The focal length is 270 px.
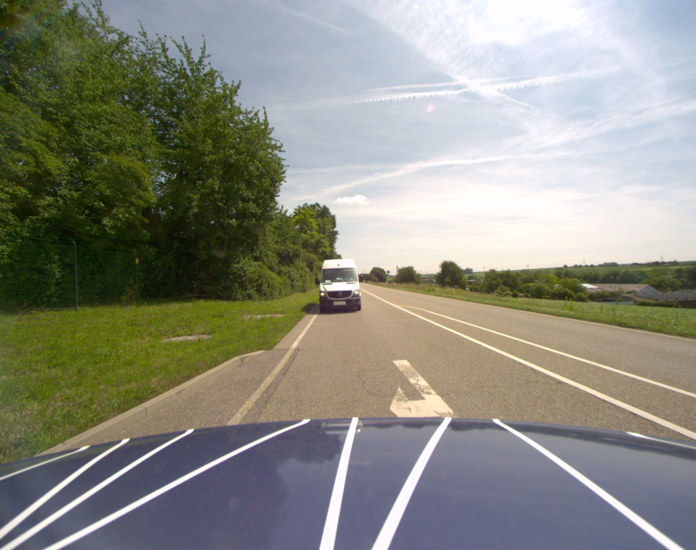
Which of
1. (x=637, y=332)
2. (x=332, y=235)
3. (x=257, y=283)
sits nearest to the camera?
(x=637, y=332)

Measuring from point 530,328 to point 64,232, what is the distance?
16.3m

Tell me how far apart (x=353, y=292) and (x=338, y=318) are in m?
1.93

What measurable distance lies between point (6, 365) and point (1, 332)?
2578 millimetres

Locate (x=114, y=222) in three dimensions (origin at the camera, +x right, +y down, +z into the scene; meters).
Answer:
(-10.50, -2.36, 12.75)

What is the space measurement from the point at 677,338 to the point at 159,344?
13711 millimetres

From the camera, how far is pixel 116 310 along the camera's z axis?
10824mm

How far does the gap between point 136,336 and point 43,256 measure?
17.9 feet

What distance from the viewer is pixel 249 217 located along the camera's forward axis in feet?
53.5

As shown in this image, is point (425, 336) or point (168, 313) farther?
point (168, 313)

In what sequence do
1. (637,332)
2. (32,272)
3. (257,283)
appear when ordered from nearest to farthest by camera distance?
(637,332) < (32,272) < (257,283)

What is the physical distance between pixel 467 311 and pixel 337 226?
5722cm

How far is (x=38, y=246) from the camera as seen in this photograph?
9877 millimetres

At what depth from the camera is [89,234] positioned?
11.0 m

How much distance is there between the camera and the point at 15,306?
30.1 ft

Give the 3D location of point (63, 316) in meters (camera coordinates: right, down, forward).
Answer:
(-9.03, 1.32, 8.96)

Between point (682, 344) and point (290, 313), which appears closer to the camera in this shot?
point (682, 344)

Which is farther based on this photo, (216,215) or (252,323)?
(216,215)

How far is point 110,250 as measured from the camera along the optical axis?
12.9 meters

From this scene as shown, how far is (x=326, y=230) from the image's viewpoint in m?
57.5

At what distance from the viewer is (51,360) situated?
5.54 meters

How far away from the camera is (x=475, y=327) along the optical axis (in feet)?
28.0

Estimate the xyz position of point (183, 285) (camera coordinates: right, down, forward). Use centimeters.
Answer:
(-1070, 68, 1824)
